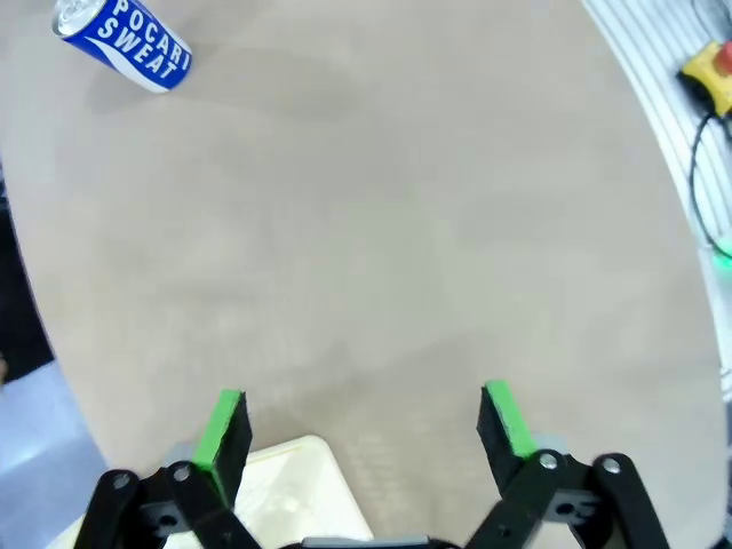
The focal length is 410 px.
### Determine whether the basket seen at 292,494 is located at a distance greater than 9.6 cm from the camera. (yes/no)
yes

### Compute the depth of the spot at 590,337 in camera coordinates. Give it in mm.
295 mm

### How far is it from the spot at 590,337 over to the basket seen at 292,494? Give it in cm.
25.0 cm

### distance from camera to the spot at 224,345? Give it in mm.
317 mm

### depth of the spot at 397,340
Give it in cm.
30.6 cm

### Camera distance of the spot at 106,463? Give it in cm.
33.7 cm

